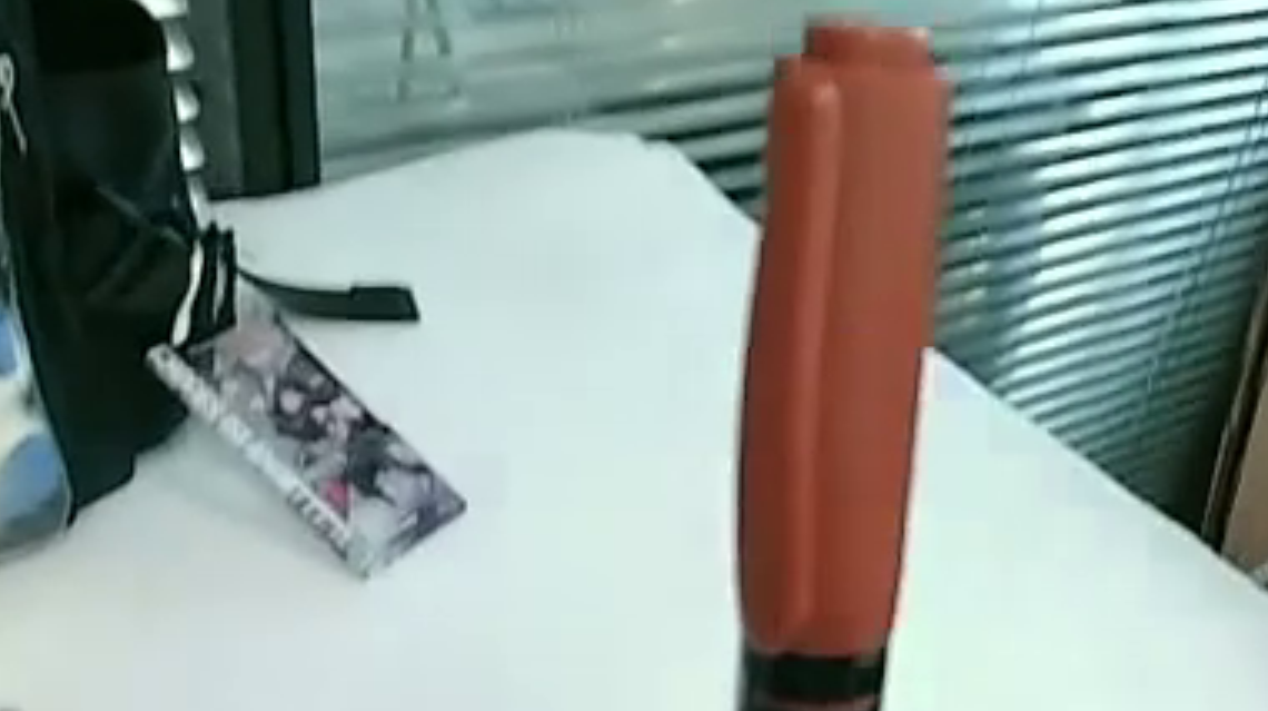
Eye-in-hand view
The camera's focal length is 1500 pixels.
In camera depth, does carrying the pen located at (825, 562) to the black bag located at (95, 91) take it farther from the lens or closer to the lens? farther
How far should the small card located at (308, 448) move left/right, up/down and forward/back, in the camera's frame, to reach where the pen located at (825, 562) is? 17.0 cm to the right; 3.5 cm down; 35.0 cm back
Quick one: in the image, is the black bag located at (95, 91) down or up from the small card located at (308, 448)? up
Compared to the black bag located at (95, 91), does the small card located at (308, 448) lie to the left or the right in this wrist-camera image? right
